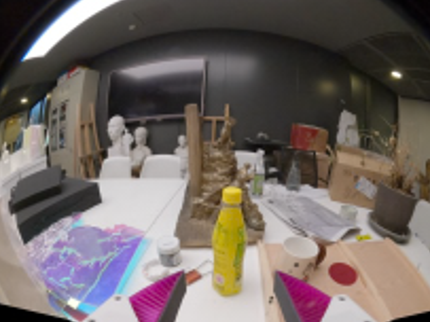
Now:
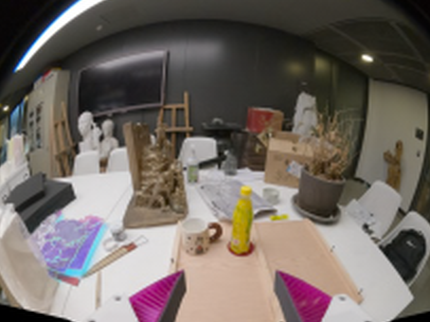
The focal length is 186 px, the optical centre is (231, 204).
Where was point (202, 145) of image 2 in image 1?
[250, 159]
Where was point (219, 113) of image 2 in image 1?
[262, 128]
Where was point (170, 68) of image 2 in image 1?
[209, 78]
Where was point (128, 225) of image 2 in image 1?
[184, 244]
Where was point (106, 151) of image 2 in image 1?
[139, 159]
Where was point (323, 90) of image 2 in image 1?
[358, 108]
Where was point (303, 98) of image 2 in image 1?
[345, 116]
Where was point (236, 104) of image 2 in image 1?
[278, 121]
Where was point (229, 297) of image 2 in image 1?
out of view
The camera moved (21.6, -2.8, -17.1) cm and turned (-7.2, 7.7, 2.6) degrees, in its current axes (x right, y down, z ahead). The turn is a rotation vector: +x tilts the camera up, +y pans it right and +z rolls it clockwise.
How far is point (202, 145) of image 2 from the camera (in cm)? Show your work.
Match in image 1: (250, 159)
Lens distortion: small
With the camera's turn undone = (250, 159) rotated by (7.2, -7.7, -2.6) degrees = (222, 133)
Parallax in x = 222 - 202 = 20 px
Pixels from centre = 222 - 231 = -9 px
Depth = (focal length * move right - pixels from centre * move ahead) / parallax = (186 * 21.6 - (-9) * (-17.1)) / 20 = (4017.6 - 153.9) / 20 = 3863.7 / 20 = 193.2 cm
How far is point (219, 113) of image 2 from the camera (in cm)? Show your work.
Match in image 1: (262, 128)
Lens distortion: too large to triangulate
Estimated depth ≈ 241.5 cm
